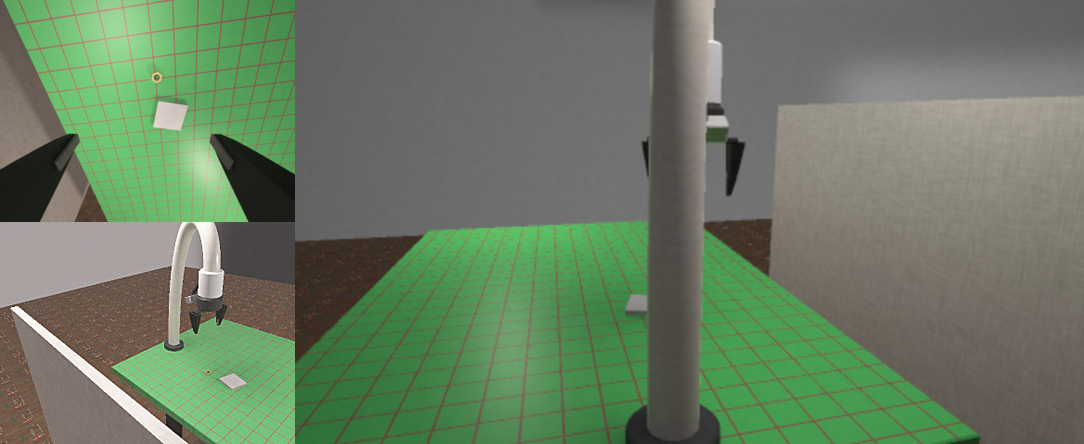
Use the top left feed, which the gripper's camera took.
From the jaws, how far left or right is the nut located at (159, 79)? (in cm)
From here, 2.8cm to the right.
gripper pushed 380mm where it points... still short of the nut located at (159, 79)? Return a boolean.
false
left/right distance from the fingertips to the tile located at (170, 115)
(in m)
Best guess: 0.055m to the right.
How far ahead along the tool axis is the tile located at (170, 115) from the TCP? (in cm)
18.8cm more.
